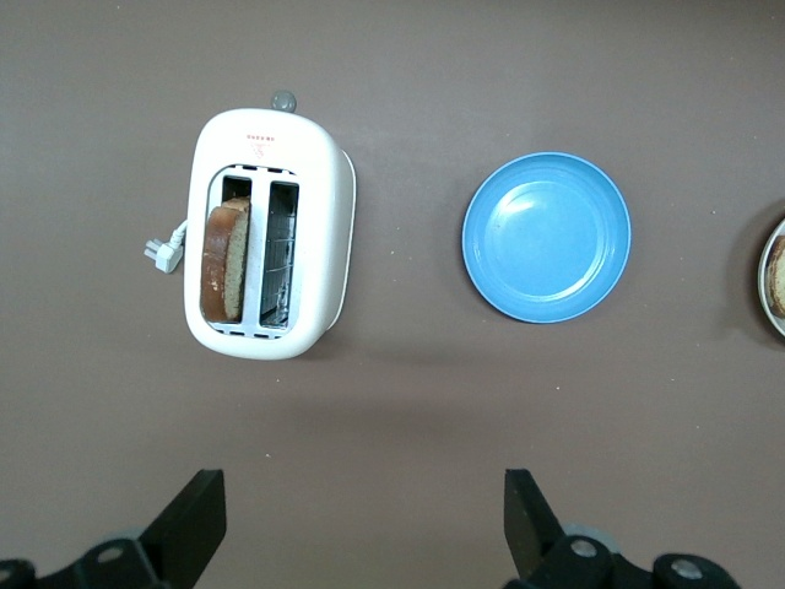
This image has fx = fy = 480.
> Would cropping away the right half of this picture keep the slice @ (222, 254) in view?
yes
> As a diptych made by cutting this image in two, which panel shows the slice @ (222, 254), right or left?
left
